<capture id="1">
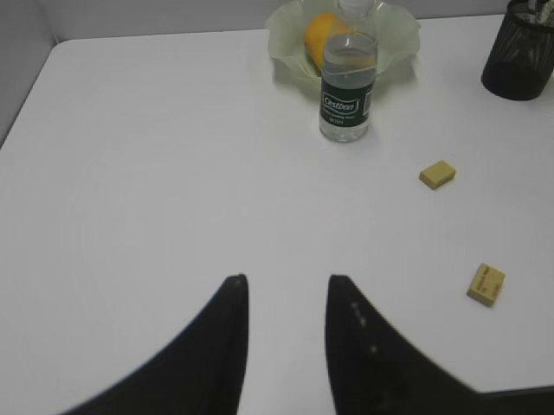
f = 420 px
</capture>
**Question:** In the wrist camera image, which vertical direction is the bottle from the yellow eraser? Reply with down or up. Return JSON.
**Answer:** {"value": "up"}

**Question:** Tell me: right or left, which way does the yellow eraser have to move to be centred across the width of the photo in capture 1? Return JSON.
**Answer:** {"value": "left"}

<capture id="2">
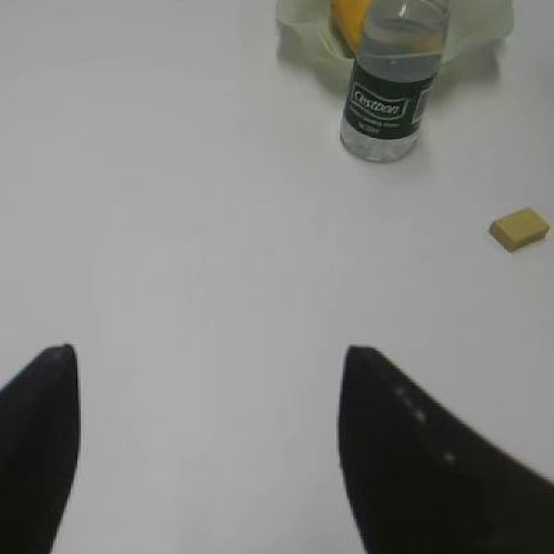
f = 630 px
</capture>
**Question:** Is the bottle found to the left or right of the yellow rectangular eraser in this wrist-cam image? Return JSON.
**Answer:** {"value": "left"}

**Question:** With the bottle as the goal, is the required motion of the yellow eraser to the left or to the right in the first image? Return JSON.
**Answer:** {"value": "left"}

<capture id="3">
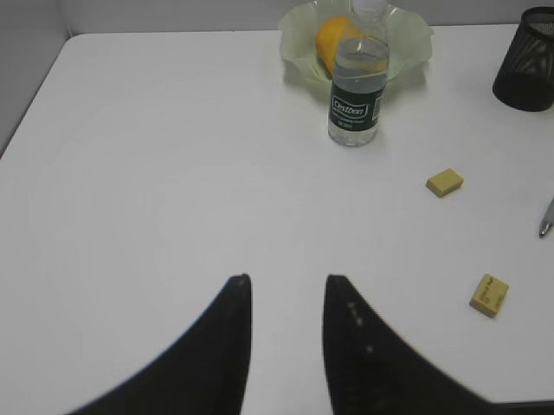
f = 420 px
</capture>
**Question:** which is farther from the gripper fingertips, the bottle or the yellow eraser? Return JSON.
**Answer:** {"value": "bottle"}

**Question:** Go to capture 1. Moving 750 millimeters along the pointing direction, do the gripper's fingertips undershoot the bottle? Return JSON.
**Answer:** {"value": false}

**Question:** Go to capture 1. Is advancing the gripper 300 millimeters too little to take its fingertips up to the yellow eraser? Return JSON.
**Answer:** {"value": false}

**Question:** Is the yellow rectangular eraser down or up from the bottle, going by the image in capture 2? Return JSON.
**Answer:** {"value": "down"}

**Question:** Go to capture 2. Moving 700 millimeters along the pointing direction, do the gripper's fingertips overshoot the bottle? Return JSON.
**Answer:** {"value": true}

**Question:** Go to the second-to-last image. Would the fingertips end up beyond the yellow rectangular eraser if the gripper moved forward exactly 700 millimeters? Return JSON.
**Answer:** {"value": true}

